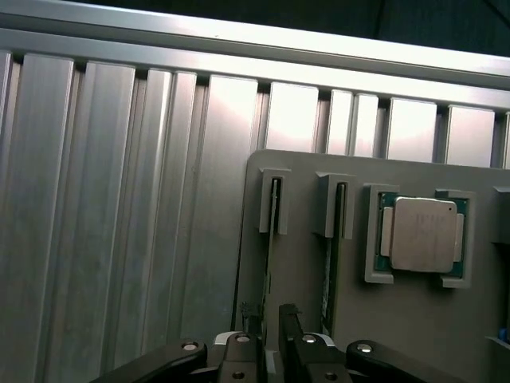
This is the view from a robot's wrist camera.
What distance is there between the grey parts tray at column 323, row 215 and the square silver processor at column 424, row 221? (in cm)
around 6.0 centimeters
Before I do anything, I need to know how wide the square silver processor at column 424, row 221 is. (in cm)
around 3.8 centimeters
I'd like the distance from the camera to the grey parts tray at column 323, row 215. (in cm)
around 17.8 centimeters
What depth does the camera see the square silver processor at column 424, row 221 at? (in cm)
around 18.2 centimeters
